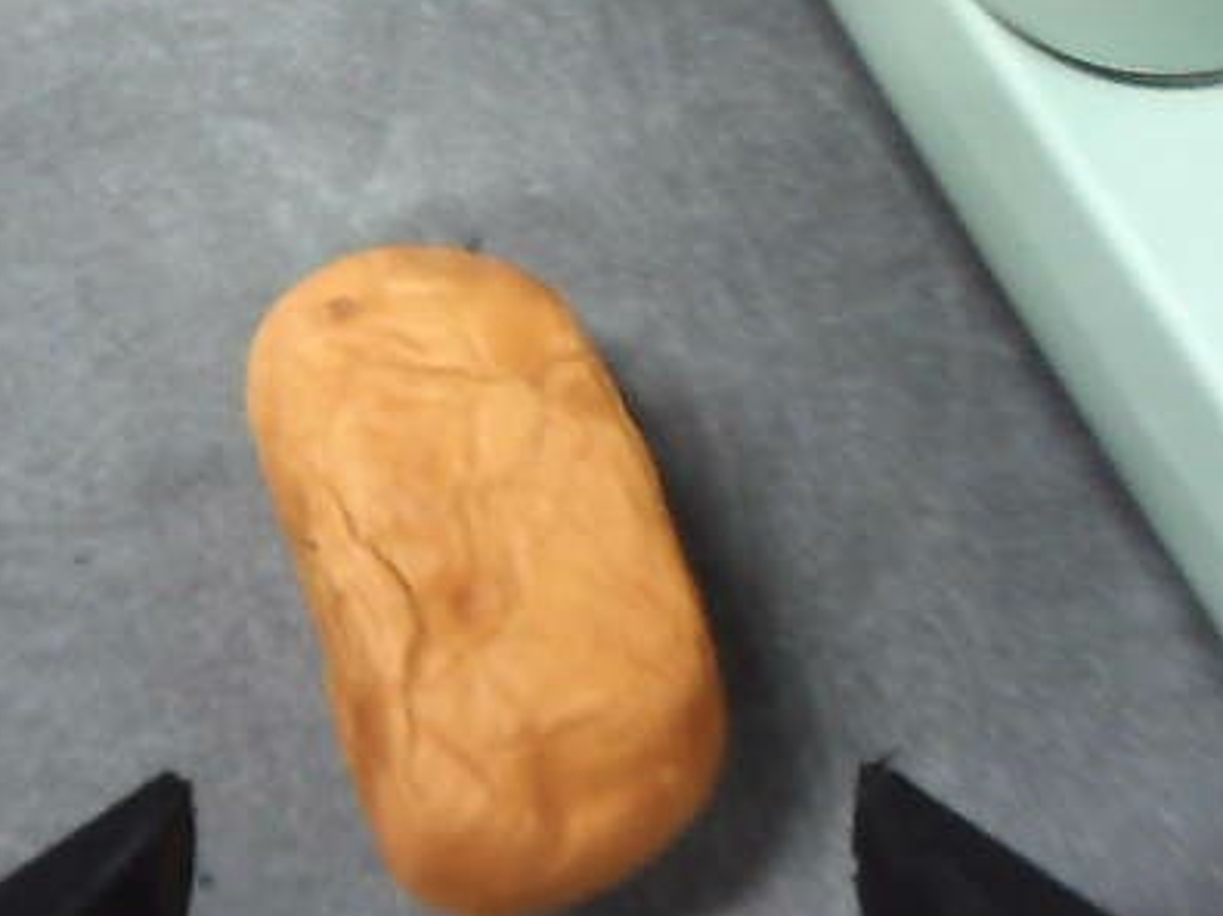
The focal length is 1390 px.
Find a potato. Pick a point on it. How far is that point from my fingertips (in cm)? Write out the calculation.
Where the fingertips would meet: at (531, 815), depth ≈ 12.3 cm
Potato: at (518, 657), depth ≈ 15.9 cm
Forward = object depth - fingertip depth = 15.9 - 12.3 = 3.6 cm
Right of the fingertips ≈ -0.1 cm
Down from the fingertips ≈ -0.9 cm
Distance = √(forward² + right² + down²) = √(3.6² + (-0.1)² + (-0.9)²) = 3.7 cm
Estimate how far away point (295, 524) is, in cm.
17.3
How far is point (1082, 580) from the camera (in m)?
0.209
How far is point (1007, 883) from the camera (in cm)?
9.7
